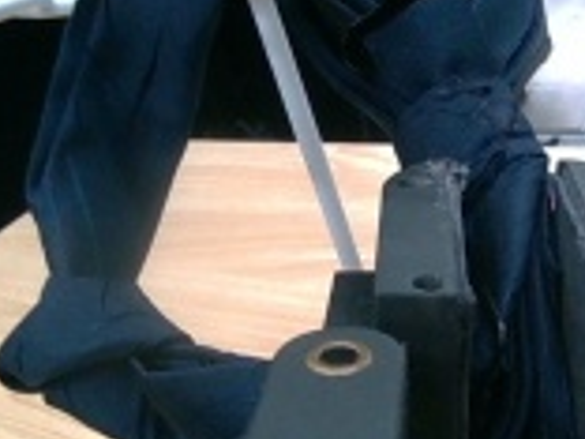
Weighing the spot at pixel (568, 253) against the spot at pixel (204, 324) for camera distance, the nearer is the spot at pixel (568, 253).
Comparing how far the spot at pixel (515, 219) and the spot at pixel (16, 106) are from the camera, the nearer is the spot at pixel (515, 219).
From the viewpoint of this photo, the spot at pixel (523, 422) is 9.0 cm away.
